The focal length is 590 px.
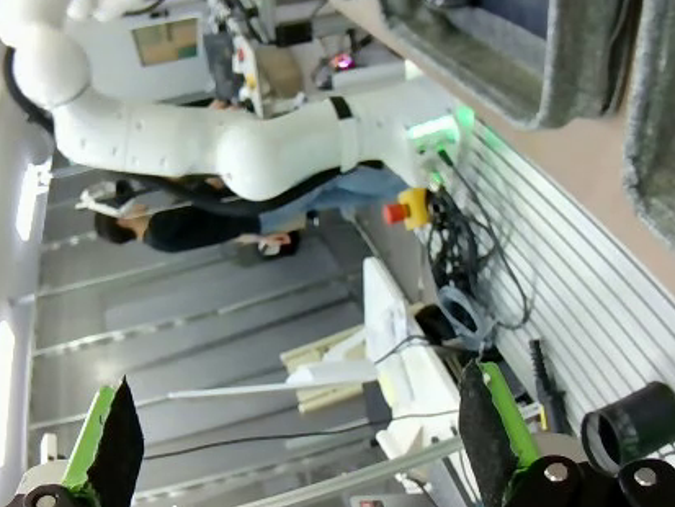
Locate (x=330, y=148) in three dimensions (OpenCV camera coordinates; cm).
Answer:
(-0.9, -16.3, 91.7)

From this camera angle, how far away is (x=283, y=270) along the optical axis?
4.665m

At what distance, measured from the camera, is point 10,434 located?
3.008m

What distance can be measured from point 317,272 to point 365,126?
3.745 metres

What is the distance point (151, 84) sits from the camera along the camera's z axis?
16.778 ft

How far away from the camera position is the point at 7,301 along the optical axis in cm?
379.7

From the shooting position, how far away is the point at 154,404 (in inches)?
143.43

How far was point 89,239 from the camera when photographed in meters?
4.841

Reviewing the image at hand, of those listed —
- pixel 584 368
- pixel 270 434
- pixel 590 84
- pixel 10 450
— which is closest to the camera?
pixel 590 84

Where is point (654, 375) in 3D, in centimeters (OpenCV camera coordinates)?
(38.0, 14.6, 63.4)

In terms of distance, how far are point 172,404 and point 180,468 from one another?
0.505m

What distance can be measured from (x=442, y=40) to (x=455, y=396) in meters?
0.638

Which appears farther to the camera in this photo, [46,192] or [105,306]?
[46,192]

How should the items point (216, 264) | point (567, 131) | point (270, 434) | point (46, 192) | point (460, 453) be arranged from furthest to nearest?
point (46, 192) → point (216, 264) → point (270, 434) → point (460, 453) → point (567, 131)

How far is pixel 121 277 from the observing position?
450.5 centimetres

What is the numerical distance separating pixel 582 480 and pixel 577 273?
705 millimetres

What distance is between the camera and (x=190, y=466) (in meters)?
3.281

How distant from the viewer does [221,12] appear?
2611mm

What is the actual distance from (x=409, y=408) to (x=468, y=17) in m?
0.858

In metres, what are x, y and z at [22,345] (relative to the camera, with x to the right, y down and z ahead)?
(-2.160, 0.658, 3.695)

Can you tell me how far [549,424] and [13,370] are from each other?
3584mm

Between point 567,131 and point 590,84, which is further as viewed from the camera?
point 567,131

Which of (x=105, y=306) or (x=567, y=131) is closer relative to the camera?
(x=567, y=131)
